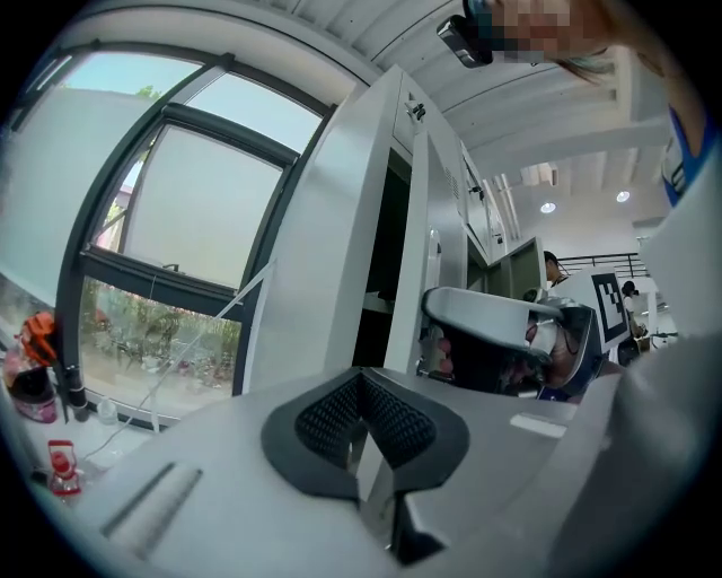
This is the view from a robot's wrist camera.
Find the depth of the lockers at pixel (340, 227). I need it in cm. 18.7 cm.
Need depth of pixel (236, 315) from the camera. I need it in cm. 64.8 cm.
Does pixel (468, 262) appear deeper in the image than pixel (296, 145)? (yes/no) No.
Quick one: depth of pixel (385, 307)? I need it in cm. 26.7 cm.
In this image, is pixel (392, 174) over 10 cm away from the camera? (yes/no) Yes.
What depth would a depth sensor at the camera report for pixel (401, 346)? I need it in cm. 12.9 cm.
